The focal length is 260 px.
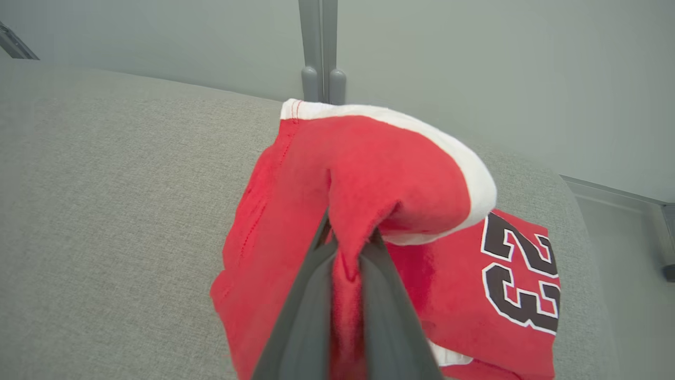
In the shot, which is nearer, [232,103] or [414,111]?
[232,103]

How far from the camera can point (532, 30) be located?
0.435 metres

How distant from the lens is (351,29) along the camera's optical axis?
1.688 ft

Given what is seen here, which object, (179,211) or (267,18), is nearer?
(179,211)

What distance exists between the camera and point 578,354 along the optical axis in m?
0.218

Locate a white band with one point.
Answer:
(342, 110)

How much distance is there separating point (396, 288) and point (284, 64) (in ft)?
2.119

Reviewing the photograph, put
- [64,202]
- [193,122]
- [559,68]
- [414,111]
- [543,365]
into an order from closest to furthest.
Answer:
[543,365] < [64,202] < [193,122] < [559,68] < [414,111]

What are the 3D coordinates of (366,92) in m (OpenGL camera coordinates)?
(0.068, 0.229, -0.624)

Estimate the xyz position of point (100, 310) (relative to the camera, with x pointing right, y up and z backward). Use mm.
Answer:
(-202, -104, -212)

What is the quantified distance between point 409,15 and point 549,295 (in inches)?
18.87

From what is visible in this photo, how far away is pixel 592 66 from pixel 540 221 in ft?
1.273

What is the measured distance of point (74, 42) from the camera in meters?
0.707

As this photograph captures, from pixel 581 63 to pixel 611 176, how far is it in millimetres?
365

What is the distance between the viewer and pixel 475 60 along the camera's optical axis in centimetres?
50.2

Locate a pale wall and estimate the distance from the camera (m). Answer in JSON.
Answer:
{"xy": [475, 64], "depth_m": 0.507}

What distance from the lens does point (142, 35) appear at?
2.082 feet

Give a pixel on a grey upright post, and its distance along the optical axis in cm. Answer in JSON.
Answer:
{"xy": [315, 52], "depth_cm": 57.0}

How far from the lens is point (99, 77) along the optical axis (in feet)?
1.283

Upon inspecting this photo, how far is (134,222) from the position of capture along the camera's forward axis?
25.1 centimetres
